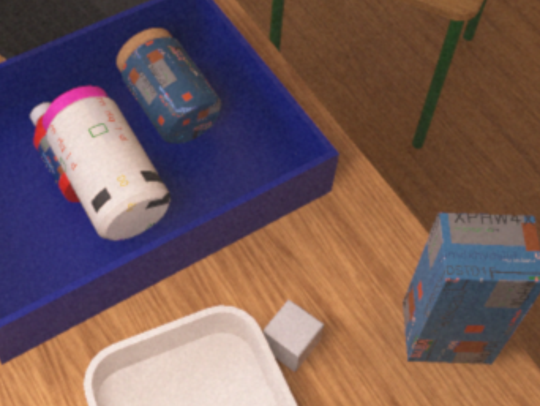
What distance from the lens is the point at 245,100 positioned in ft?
3.525

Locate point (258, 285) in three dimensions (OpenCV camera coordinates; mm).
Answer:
(-13, 86, 949)

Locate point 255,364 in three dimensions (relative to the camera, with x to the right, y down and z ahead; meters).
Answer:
(-0.015, 0.160, 0.900)

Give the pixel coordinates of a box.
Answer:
[472, 288]

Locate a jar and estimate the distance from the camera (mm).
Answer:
(105, 163), 864 mm

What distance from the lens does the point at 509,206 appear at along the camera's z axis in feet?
6.682

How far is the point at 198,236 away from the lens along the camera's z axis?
913mm

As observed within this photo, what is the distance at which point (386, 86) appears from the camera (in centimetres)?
220.2

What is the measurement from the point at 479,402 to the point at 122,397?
347 mm

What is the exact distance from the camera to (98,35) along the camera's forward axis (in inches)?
40.97

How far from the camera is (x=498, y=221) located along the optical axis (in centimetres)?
79.2

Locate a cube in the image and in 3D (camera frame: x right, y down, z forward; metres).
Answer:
[292, 335], at (0.022, 0.128, 0.876)

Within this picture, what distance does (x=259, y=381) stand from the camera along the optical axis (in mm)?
891

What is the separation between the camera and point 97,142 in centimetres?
87.2
